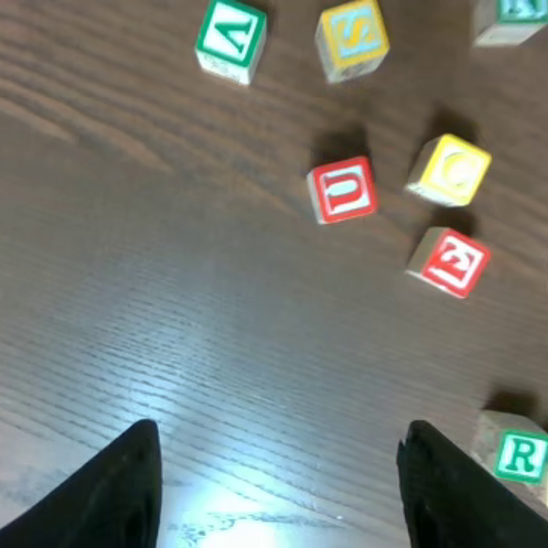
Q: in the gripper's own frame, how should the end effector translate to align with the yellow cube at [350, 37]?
Right by 1.5 in and up by 2.8 in.
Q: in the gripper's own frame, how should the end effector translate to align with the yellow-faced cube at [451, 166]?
Right by 3.7 in and up by 0.3 in.
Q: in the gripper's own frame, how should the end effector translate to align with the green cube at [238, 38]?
Left by 0.8 in and up by 2.7 in.
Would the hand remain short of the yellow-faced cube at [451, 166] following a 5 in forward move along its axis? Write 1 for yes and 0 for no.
1
